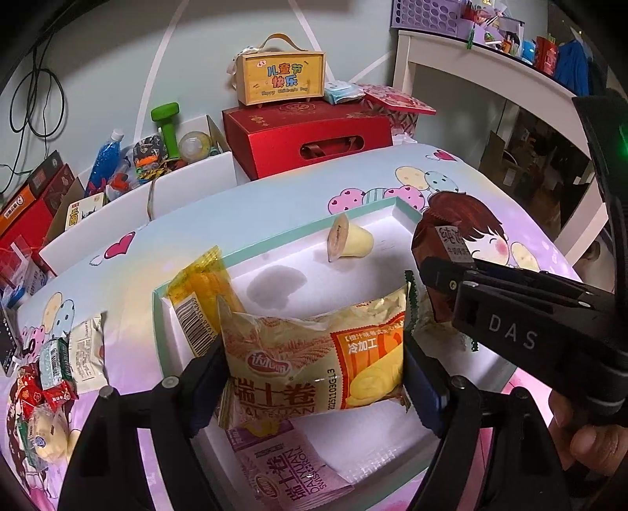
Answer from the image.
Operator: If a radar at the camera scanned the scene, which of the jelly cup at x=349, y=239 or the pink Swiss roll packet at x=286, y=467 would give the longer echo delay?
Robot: The jelly cup.
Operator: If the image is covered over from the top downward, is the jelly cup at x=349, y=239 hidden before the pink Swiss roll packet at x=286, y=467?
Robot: Yes.
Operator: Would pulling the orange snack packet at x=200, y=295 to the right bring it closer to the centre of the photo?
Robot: Yes.
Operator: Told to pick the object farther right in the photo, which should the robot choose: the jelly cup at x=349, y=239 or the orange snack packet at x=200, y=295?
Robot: The jelly cup.
